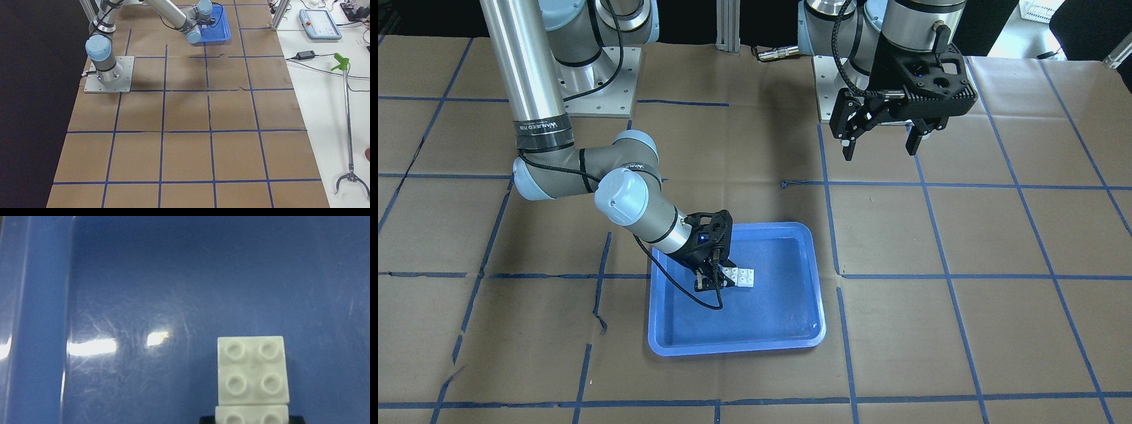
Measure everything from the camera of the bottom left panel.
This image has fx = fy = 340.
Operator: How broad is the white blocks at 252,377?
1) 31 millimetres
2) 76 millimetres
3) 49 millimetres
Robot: 1) 31 millimetres
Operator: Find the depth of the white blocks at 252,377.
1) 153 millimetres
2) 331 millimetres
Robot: 1) 153 millimetres
